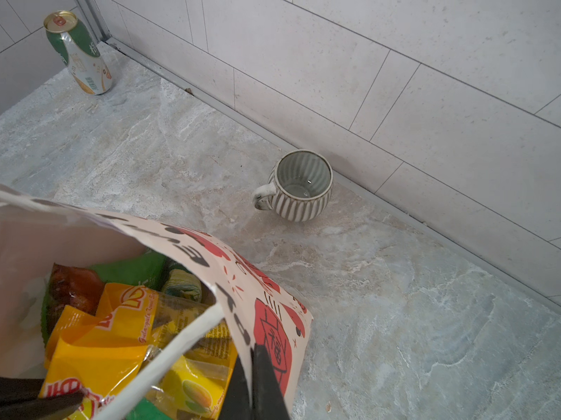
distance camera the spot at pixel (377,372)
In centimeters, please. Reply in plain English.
It's about 33.6 cm away.

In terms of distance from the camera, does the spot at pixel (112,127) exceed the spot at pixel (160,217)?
Yes.

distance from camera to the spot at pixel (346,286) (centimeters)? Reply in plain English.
38.0 cm, roughly.

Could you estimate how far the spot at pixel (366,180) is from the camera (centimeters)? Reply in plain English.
Depth: 47.1 cm.

